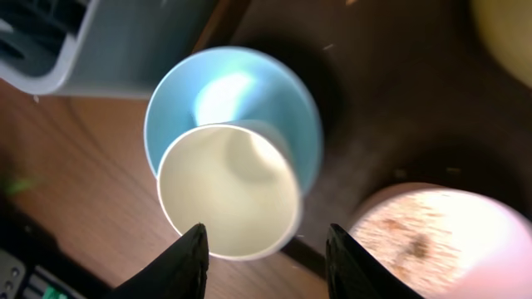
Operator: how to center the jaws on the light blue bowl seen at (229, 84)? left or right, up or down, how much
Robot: left: 27mm, then up: 30mm
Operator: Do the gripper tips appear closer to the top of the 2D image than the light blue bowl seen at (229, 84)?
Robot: no
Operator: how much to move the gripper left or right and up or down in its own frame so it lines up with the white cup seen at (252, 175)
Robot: left: 10mm, then down: 38mm
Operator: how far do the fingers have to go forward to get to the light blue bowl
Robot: 138mm
